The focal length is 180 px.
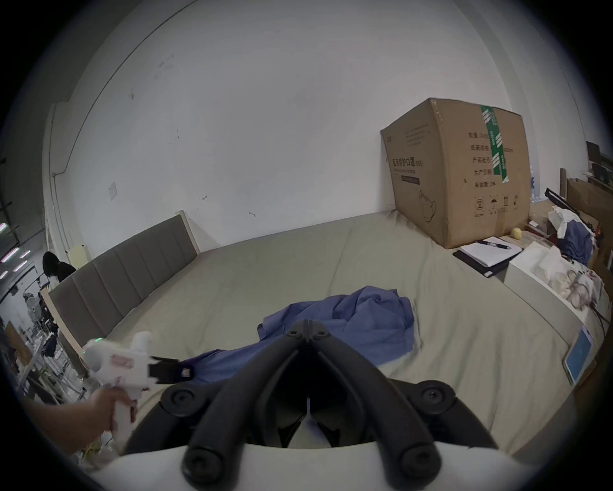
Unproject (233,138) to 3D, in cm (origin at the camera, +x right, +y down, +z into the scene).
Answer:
(-47.5, -70.3, 99.6)

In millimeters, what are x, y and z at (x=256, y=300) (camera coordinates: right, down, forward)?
(-156, 169, 538)

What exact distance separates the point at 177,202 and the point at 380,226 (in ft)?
4.884

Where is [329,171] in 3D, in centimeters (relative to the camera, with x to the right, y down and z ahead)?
(14.0, -44.9, 103.5)

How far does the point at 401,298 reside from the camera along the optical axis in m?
0.358

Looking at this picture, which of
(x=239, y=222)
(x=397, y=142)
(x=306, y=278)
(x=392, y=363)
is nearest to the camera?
(x=392, y=363)

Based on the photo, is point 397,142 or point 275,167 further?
point 275,167

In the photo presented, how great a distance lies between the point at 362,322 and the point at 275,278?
0.373 metres

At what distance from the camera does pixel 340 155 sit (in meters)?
0.988

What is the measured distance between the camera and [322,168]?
1031 mm

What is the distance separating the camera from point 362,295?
38.5 cm

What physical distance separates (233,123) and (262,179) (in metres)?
0.447

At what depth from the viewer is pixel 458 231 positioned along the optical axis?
475mm

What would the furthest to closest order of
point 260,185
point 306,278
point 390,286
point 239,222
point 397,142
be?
point 239,222 → point 260,185 → point 397,142 → point 306,278 → point 390,286

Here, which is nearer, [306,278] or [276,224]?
[306,278]

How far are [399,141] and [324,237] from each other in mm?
601

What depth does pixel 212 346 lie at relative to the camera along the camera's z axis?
37.9cm

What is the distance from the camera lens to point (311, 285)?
53.8cm

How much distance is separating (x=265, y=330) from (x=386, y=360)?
263mm

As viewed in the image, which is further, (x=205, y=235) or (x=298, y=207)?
(x=205, y=235)

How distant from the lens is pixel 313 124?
92.9 centimetres

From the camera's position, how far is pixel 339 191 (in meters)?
1.077

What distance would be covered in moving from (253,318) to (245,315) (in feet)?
0.108
